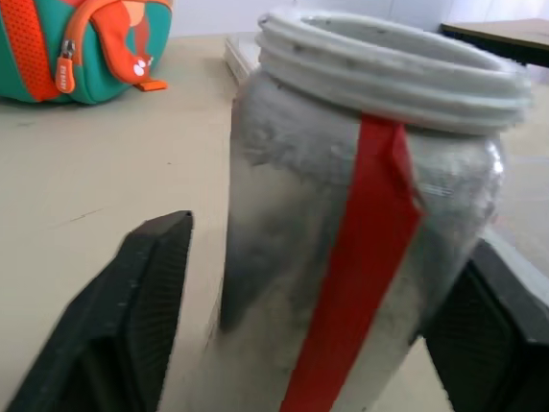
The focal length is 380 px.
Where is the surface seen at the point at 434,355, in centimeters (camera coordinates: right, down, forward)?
(3.2, 3.0, 7.5)

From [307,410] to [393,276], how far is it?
35mm

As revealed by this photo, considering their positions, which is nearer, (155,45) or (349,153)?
(349,153)

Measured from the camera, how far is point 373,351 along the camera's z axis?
71 millimetres

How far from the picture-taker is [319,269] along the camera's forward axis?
0.06 metres

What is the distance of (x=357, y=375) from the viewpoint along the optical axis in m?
0.07

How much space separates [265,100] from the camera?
6.2cm

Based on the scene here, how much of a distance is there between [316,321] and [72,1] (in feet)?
0.98

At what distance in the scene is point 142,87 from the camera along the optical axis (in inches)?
13.25

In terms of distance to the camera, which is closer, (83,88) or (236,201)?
(236,201)

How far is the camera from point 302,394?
0.07 m

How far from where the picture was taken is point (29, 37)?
0.26 metres

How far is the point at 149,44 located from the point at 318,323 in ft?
1.08

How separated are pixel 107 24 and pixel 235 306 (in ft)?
0.92

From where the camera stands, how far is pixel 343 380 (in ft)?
0.24

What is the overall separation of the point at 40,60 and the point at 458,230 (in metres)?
0.31

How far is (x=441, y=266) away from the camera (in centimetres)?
6.4

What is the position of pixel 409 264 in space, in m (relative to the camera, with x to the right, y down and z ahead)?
(0.022, 0.009, 0.062)

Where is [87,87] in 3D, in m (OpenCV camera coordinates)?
(-0.143, -0.090, 0.286)
